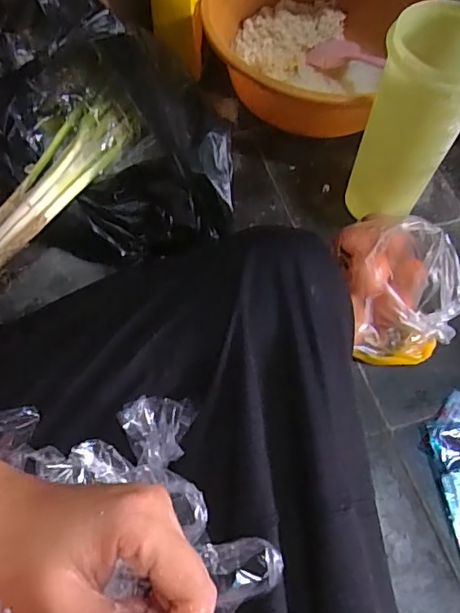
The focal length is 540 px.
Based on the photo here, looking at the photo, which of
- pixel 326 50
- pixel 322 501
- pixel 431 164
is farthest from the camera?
pixel 326 50

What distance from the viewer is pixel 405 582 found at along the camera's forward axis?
17.67 inches

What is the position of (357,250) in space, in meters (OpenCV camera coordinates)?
(0.124, -0.055, 0.523)

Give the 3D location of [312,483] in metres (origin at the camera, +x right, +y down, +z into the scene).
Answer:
(0.049, 0.106, 0.318)

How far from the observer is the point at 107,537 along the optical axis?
0.693 feet

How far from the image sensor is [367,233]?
527mm

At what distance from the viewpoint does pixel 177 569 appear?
209mm

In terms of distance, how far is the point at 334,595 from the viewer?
303 mm

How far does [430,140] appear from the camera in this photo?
0.491m

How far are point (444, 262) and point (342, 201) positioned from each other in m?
0.151

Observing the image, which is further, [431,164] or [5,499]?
[431,164]

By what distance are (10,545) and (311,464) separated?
0.173 m

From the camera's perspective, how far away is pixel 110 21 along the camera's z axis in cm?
47.5

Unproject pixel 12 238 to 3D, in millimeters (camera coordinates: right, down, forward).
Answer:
(-207, -65, 512)

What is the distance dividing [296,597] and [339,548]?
38 mm

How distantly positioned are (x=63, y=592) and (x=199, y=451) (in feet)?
0.411

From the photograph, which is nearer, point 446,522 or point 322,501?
point 322,501

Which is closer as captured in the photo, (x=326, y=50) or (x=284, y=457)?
(x=284, y=457)

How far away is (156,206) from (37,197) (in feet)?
0.375

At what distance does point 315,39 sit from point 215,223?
336 mm

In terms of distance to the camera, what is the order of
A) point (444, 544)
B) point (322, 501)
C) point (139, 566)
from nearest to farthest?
point (139, 566)
point (322, 501)
point (444, 544)

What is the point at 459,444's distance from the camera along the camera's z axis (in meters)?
0.495

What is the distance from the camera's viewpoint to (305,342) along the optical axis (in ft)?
1.147
